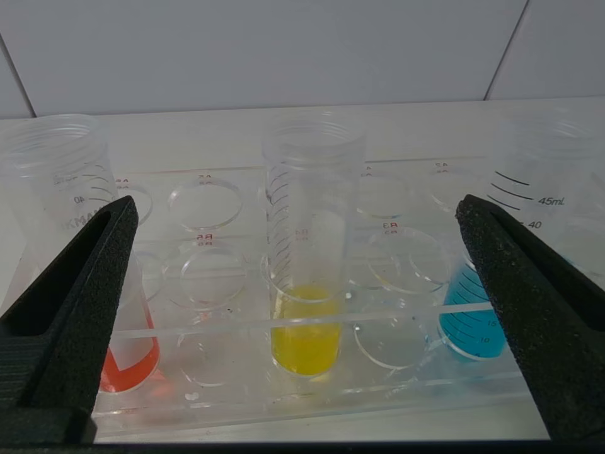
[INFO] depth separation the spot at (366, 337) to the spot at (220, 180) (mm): 77
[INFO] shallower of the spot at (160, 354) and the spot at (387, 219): spot at (160, 354)
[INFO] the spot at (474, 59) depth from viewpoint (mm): 351
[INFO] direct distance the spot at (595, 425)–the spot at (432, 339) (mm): 144
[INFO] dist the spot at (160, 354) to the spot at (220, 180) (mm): 137
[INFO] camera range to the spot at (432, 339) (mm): 213
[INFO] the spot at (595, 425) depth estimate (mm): 72
